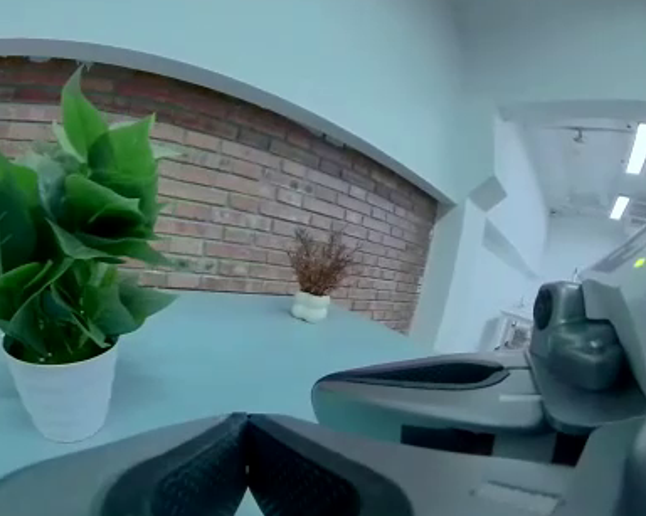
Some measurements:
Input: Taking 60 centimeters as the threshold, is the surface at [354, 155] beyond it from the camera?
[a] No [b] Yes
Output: [b]
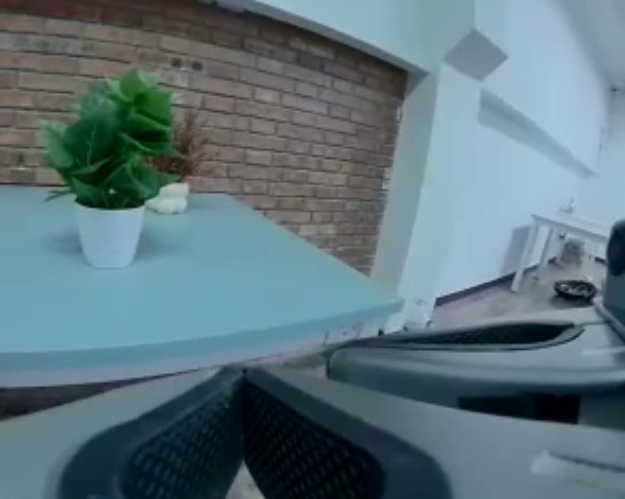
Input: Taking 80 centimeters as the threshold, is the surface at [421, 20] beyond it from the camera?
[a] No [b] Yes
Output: [b]
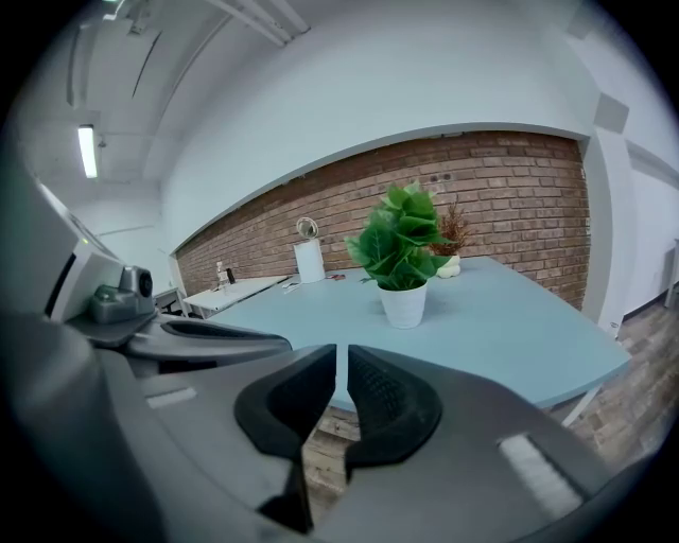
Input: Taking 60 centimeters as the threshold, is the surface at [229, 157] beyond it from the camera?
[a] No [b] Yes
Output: [b]
